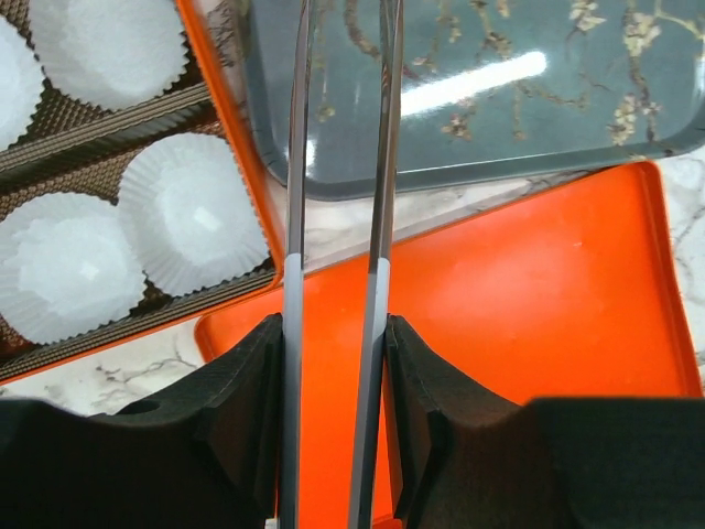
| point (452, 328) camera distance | 30.0 cm |
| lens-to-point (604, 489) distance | 3.0 cm |
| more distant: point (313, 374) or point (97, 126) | point (313, 374) |
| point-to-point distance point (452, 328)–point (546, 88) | 16.8 cm |
